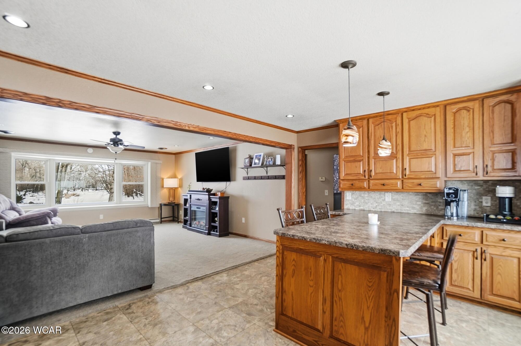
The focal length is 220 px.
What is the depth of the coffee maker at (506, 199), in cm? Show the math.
Edge pixels: (505, 186), (505, 215)
Real span ≈ 34.1 cm
Span in pixels = 215 − 186 = 29 px
Depth = focal length × real span / span in pixels = 220 × 34.1 / 29 = 258.7 cm
